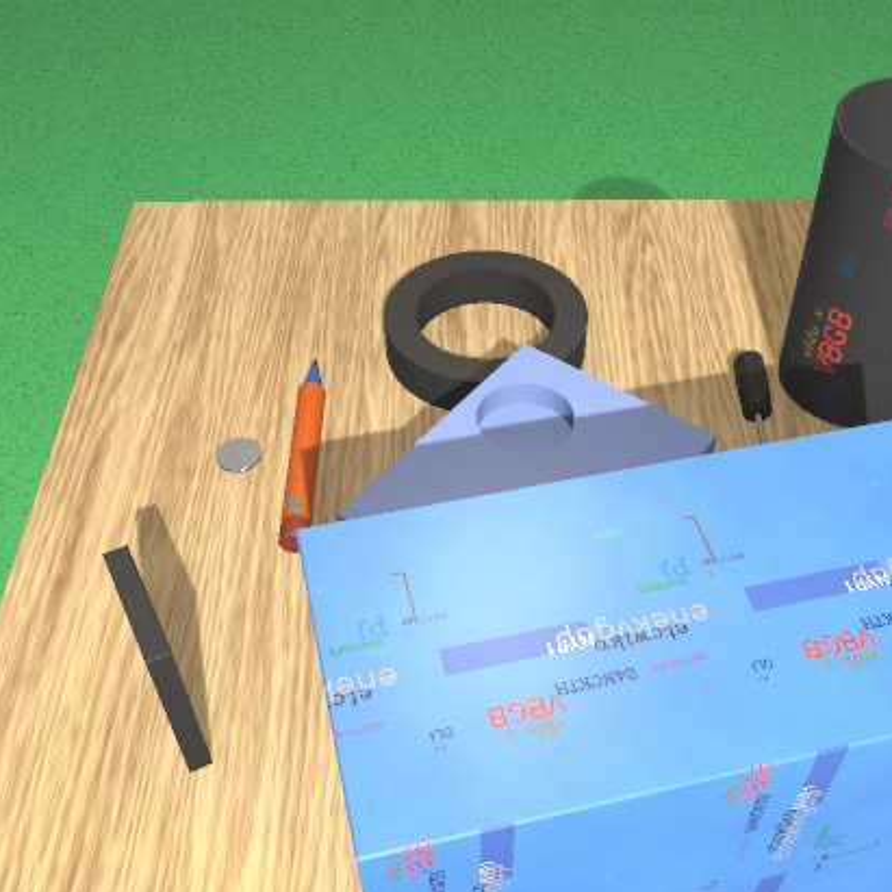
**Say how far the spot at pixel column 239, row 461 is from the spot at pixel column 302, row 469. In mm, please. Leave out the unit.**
41

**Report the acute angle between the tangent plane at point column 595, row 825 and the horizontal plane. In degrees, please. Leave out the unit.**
90

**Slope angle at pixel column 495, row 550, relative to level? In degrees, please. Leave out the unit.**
0

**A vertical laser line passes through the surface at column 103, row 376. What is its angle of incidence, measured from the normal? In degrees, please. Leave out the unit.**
0

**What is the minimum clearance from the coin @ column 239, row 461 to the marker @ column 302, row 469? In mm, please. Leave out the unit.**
16

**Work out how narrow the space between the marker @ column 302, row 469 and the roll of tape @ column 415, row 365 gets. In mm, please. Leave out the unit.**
38

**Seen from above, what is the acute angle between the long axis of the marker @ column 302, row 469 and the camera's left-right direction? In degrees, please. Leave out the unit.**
90

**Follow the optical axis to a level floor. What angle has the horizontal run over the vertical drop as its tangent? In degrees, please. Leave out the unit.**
44

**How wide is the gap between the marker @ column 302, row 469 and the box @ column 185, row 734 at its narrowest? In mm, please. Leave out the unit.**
73

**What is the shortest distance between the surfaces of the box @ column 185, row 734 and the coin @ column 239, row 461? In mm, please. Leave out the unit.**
113

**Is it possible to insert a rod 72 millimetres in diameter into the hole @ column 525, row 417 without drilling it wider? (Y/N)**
N.

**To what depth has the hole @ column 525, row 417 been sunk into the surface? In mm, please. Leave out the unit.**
12

